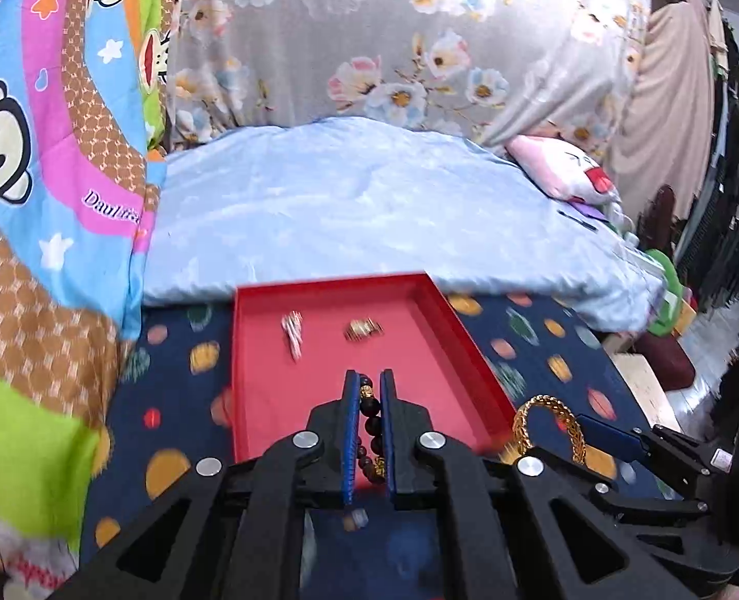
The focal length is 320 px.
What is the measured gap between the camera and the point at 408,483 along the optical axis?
0.065 m

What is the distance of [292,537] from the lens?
0.160 ft

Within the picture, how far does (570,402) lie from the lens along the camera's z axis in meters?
0.321

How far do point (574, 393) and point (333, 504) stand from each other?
15.26 inches

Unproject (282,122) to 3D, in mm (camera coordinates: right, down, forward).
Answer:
(-300, -612, 939)

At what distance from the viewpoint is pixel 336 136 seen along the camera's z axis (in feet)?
3.013

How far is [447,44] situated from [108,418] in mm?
1232

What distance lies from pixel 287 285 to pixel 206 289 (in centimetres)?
10.6

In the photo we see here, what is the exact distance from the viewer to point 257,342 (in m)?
0.344

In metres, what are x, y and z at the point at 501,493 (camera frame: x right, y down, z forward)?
(0.032, 0.047, 0.062)

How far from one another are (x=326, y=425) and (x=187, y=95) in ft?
3.721

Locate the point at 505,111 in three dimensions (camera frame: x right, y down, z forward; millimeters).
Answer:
(515, -709, 958)

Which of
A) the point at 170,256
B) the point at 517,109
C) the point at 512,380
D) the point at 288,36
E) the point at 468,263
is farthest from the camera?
the point at 517,109

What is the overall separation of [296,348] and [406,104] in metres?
0.982

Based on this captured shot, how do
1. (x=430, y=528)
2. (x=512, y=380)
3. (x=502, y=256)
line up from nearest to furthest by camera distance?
(x=430, y=528) < (x=512, y=380) < (x=502, y=256)

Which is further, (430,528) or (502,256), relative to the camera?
(502,256)

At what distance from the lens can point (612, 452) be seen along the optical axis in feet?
0.447

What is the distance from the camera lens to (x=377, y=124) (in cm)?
97.9

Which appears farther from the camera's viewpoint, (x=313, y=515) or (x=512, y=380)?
(x=512, y=380)

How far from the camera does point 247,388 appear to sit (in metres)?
0.296

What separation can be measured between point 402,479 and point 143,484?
10.92 inches

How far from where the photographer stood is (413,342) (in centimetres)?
37.5

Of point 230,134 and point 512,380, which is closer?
point 512,380
